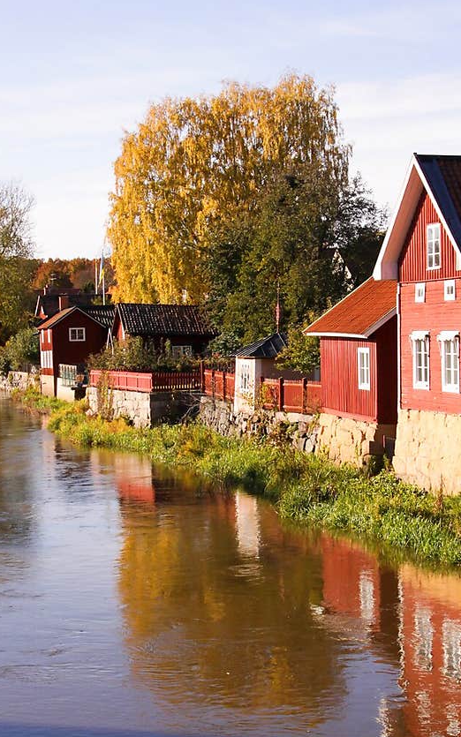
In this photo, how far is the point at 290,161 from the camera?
191 feet

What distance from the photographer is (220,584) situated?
21.4 meters

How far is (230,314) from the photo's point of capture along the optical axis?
47.5 metres

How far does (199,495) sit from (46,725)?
18.3 m

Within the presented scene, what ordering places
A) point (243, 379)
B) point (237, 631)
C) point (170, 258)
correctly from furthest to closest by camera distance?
point (170, 258) > point (243, 379) > point (237, 631)

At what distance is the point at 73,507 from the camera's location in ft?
97.8

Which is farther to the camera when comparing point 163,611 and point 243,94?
point 243,94

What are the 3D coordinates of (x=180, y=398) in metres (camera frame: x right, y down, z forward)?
(-1.93, 1.16, 45.03)

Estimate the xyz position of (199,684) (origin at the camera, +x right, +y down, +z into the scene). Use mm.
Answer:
(-419, 4255, 15530)

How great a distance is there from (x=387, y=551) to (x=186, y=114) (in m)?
41.9

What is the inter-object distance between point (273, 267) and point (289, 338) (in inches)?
199

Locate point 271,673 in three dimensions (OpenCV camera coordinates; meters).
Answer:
(0.57, 4.23, 16.01)

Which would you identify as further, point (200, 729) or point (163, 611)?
point (163, 611)

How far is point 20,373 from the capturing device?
74014 mm

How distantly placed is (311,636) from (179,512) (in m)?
11.7

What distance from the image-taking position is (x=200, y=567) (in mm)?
22840

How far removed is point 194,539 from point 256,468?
7.88m

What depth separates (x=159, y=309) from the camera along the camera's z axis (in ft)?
176

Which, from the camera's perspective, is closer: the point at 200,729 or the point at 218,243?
the point at 200,729

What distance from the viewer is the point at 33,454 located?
41341mm

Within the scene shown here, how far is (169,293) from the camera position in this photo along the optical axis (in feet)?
198

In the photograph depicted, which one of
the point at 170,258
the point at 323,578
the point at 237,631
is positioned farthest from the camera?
the point at 170,258

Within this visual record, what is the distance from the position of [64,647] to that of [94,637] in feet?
2.10
